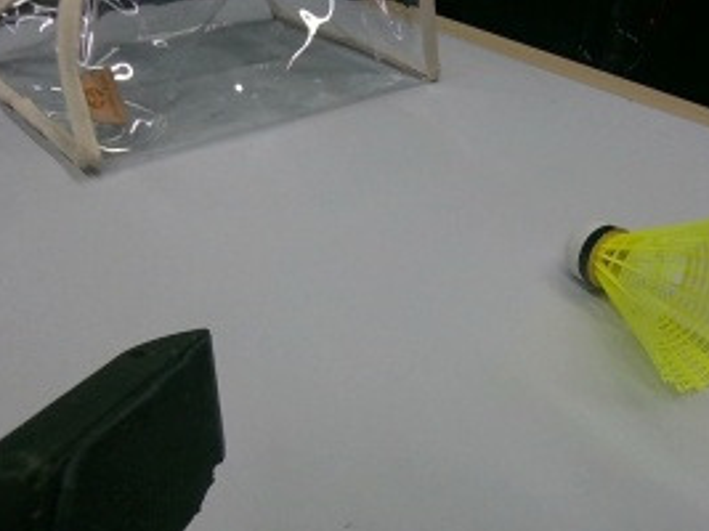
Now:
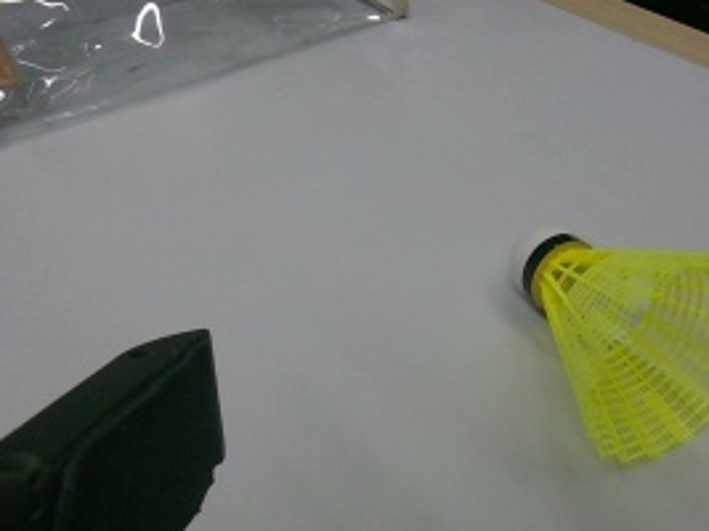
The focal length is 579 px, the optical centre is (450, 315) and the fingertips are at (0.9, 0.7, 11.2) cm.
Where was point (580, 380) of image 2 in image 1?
[639, 333]
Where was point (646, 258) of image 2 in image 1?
[678, 233]
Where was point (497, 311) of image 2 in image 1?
[555, 292]
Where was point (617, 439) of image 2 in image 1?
[671, 375]
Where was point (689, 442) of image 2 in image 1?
out of view
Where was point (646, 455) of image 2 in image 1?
[694, 387]
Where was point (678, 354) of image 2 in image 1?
out of view
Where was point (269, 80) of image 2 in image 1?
[332, 126]
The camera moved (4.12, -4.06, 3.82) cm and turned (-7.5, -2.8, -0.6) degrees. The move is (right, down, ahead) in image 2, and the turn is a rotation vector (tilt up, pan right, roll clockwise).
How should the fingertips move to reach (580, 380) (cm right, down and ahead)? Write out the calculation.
Same point in image 1: (639, 333)
Lens distortion: small
Corrected for the turn = (639, 333) rotated by (7.5, 2.8, 0.6) degrees = (672, 259)
Disparity in y = 259 − 380 = -121 px
Pixels from centre = 259 − 315 = -56 px
Depth = (focal length × move down − pixels from centre × move ahead) ÷ disparity = (579 × (-4.06) − (-56) × 3.82) ÷ (-121) = (-2350.74 − (-213.92)) ÷ (-121) = -2136.82 ÷ (-121) = 17.7 cm
Right of the camera = (x − centre x) × depth ÷ focal length = (580 − 450) × 17.7 ÷ 579 = 4.0 cm
Down from the camera = (y − centre y) × depth ÷ focal length = (380 − 315) × 17.7 ÷ 579 = 2.0 cm
From the fingertips = (right, down, depth) − fingertips = (4.0, 2.0, 17.7) − (0.9, 0.7, 11.2) = (3.1, 1.3, 6.5) cm
Would closing now pinch that exact spot? no
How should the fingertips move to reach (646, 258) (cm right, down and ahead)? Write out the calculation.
Same point in image 1: (678, 233)
Lens distortion: small
Corrected for the turn = (678, 233) rotated by (7.5, 2.8, 0.6) degrees = (720, 154)
Disparity in y = 154 − 258 = -104 px
Pixels from centre = 154 − 315 = -161 px
Depth = (focal length × move down − pixels from centre × move ahead) ÷ disparity = (579 × (-4.06) − (-161) × 3.82) ÷ (-104) = (-2350.74 − (-615.02)) ÷ (-104) = -1735.72 ÷ (-104) = 16.7 cm
Right of the camera = (x − centre x) × depth ÷ focal length = (646 − 450) × 16.7 ÷ 579 = 5.7 cm
Down from the camera = (y − centre y) × depth ÷ focal length = (258 − 315) × 16.7 ÷ 579 = -1.6 cm
From the fingertips = (right, down, depth) − fingertips = (5.7, -1.6, 16.7) − (0.9, 0.7, 11.2) = (4.8, -2.3, 5.5) cm
Would closing now pinch that exact spot? no
